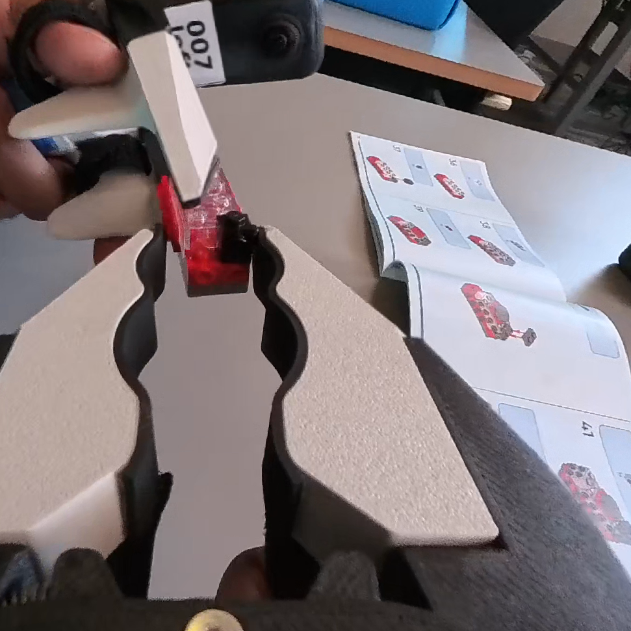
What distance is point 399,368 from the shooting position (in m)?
0.095

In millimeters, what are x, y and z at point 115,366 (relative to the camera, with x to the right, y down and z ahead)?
(-34, 8, 84)

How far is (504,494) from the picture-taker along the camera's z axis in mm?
77

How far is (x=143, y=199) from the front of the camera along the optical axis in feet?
0.591

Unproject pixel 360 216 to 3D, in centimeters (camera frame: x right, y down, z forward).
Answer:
(2.8, -7.4, 38.7)

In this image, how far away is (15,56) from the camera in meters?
0.155

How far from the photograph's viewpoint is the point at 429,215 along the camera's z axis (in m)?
0.414

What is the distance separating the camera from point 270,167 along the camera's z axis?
0.392m

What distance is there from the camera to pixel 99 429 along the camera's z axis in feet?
0.240

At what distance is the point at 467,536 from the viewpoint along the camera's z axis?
0.071m

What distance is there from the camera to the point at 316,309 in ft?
0.345
